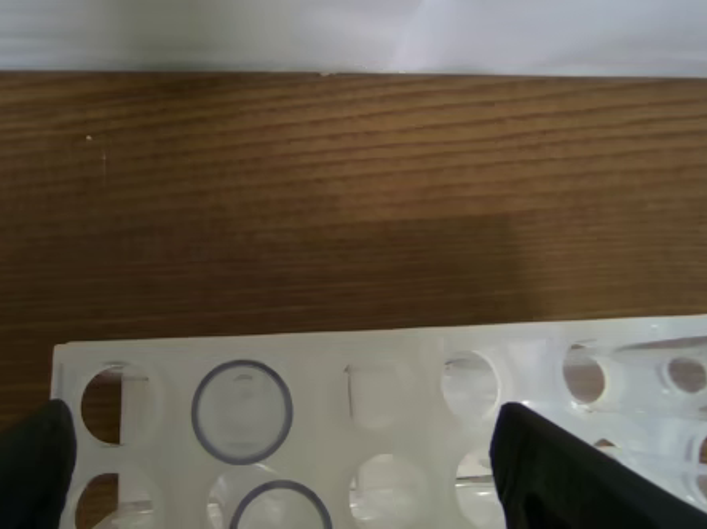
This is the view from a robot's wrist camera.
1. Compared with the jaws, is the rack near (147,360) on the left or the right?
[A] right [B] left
[B] left
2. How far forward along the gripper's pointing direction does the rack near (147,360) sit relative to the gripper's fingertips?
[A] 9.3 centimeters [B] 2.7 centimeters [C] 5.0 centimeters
[B] 2.7 centimeters
